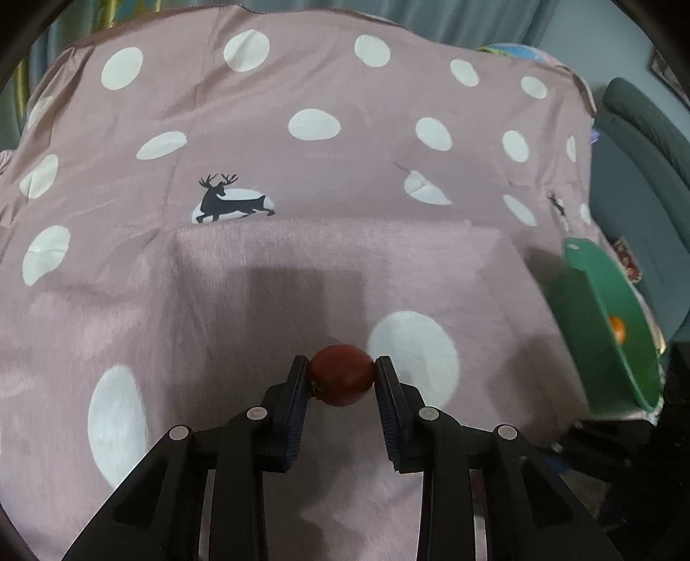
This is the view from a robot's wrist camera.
> How far away from the viewer does pixel (513,236) sit? Use a full sentence.
From where the picture was taken, pixel (513,236) is about 27.8 centimeters away.
> Depth to pixel (396,222), please. Use a full sentence.
By my estimate, pixel (396,222) is 19.0 centimeters from the camera.
> Estimate how far from the lens pixel (408,230) is. Use a full sentence.
Seen from the camera, pixel (408,230) lies at a depth of 19.2 centimeters.
> is pixel (283,206) more distant from the lens than pixel (371,465)
True or false?
True
> I want to know how far pixel (525,378) is from the camera. Use a full sentence.
Measured from the camera, pixel (525,378) is 16.0 centimeters away.
> Between pixel (525,378) and pixel (408,230), what's the distance? Use a full sentence.
A straight line from pixel (525,378) to pixel (408,230) would be 14.6 centimeters long.
> Could you tell me how far apart pixel (513,236) and pixel (396,222) really are? Use a full sentence.
Pixel (396,222) lies at a distance from pixel (513,236) of about 19.6 centimeters.
> I need to know: is pixel (493,98) over 16 centimeters from the camera? True or false?
True
